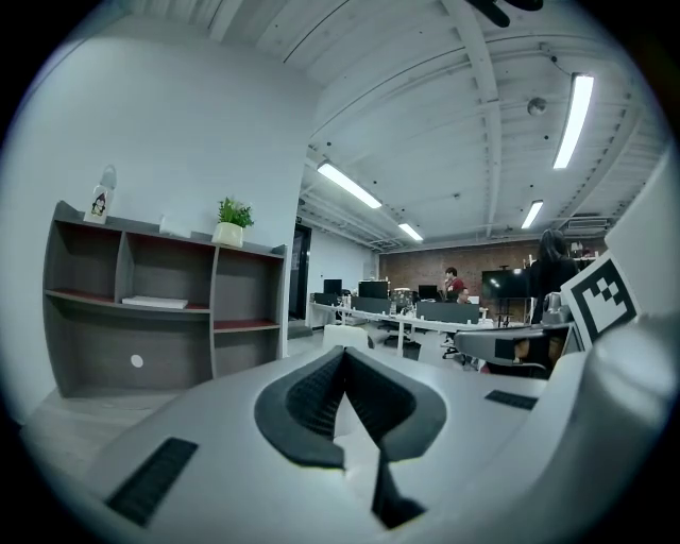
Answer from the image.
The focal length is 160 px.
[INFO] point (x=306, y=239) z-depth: 3855 millimeters
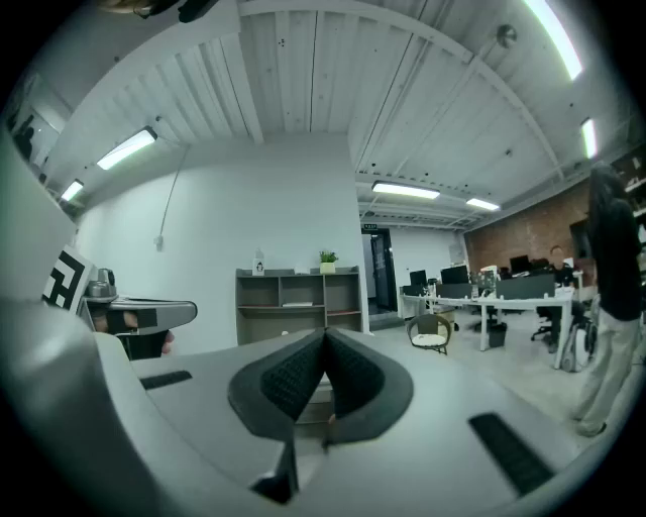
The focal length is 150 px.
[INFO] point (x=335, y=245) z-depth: 1185 millimeters
